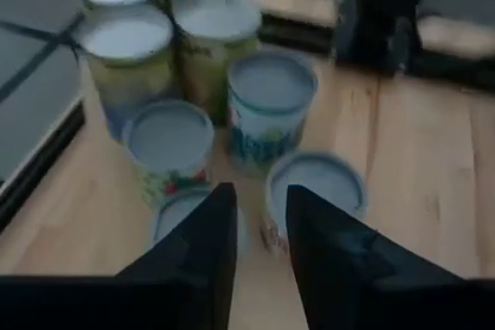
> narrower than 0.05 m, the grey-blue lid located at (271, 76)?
No.
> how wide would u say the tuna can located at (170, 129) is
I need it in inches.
2.3 in.
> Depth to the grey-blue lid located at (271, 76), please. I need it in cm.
28.3 cm.
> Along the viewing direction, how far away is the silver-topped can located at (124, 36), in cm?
28.0 cm.
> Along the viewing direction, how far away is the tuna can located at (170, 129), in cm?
28.3 cm.
